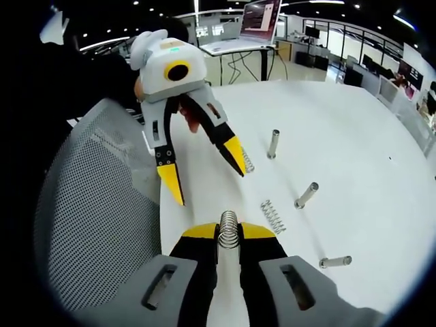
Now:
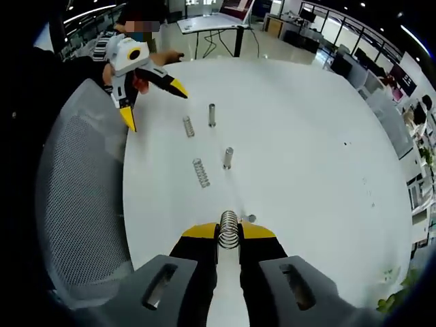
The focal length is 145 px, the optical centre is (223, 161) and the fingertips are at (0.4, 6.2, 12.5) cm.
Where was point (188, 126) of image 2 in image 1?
[243, 159]
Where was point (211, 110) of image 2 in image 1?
[274, 138]
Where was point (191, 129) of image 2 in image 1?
[249, 163]
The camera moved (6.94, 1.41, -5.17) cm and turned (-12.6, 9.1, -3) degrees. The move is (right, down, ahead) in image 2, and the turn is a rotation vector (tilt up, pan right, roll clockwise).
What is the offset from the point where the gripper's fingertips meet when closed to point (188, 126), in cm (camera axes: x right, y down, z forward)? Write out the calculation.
Same point in image 1: (243, 159)
Lens distortion: small
Without the rotation = (243, 159) rotated by (12.6, -9.1, 3) degrees = (221, 127)
Disparity in x = 221 − 188 = 33 px
Pixels from centre = 221 − 223 = -2 px
Depth = (focal length × move right − pixels from centre × move ahead) ÷ disparity = (145 × 6.94 − (-2) × (-5.17)) ÷ 33 = (1006.3 − 10.34) ÷ 33 = 995.96 ÷ 33 = 30.2 cm
Right of the camera ≈ -7.7 cm
Down from the camera ≈ -7.6 cm
From the fingertips = (right, down, depth) − fingertips = (-7.7, -7.6, 30.2) − (0.4, 6.2, 12.5) = (-8.1, -13.8, 17.7) cm
Between the fingers? no
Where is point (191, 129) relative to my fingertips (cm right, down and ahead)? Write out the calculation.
Same point in image 1: (249, 163)
Lens distortion: small
Without the rotation = (249, 163) rotated by (12.6, -9.1, 3) degrees = (227, 132)
Disparity in x = 227 − 191 = 36 px
Pixels from centre = 227 − 223 = 4 px
Depth = (focal length × move right − pixels from centre × move ahead) ÷ disparity = (145 × 6.94 − 4 × (-5.17)) ÷ 36 = (1006.3 − (-20.68)) ÷ 36 = 1026.98 ÷ 36 = 28.5 cm
Right of the camera ≈ -6.5 cm
Down from the camera ≈ -6.6 cm
From the fingertips = (right, down, depth) − fingertips = (-6.5, -6.6, 28.5) − (0.4, 6.2, 12.5) = (-6.9, -12.8, 16.0) cm
Between the fingers? no
